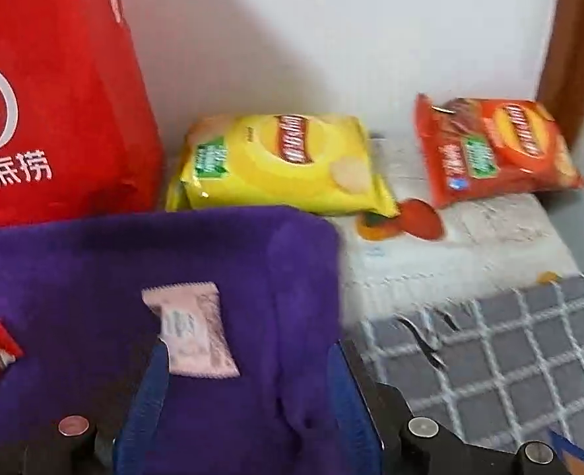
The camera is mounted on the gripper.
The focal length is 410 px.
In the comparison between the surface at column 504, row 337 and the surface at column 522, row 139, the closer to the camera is the surface at column 504, row 337.
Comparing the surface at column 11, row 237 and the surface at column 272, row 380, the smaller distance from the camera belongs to the surface at column 272, row 380.
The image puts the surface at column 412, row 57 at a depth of 390 millimetres.
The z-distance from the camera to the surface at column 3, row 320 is 265 millimetres.
